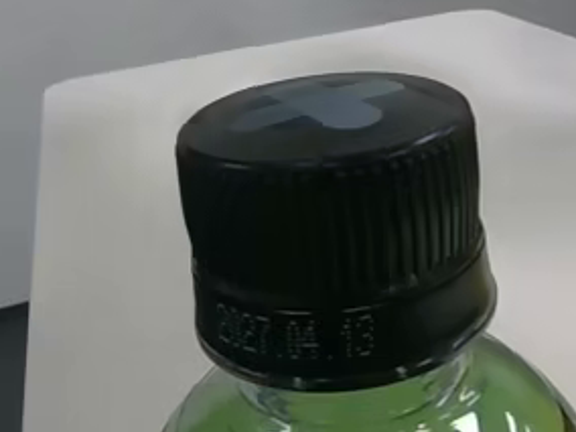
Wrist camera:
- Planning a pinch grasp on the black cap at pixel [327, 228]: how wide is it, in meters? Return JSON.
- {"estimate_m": 0.027}
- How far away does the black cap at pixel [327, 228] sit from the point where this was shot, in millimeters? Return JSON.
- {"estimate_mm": 69}
